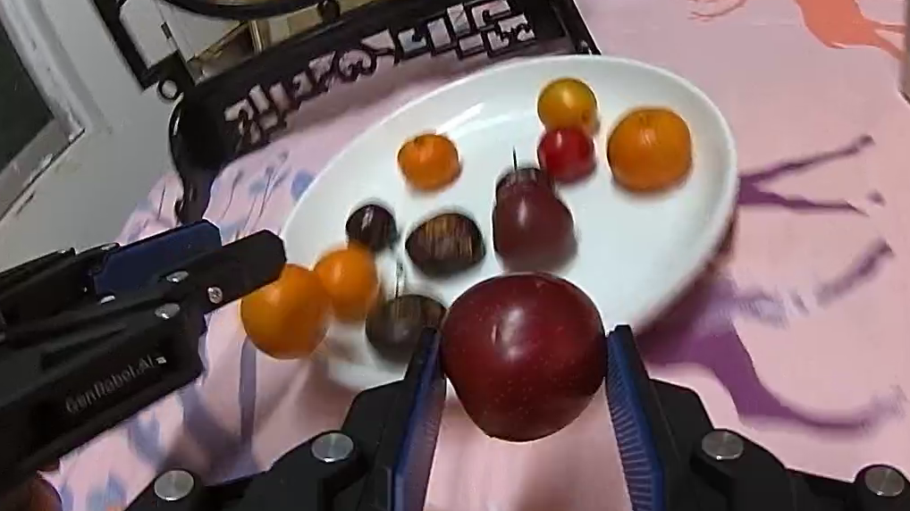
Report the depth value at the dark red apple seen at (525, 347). 110mm
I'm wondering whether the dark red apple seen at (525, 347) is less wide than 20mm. no
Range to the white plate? 258mm
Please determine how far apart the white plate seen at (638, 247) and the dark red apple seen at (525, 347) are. 157mm
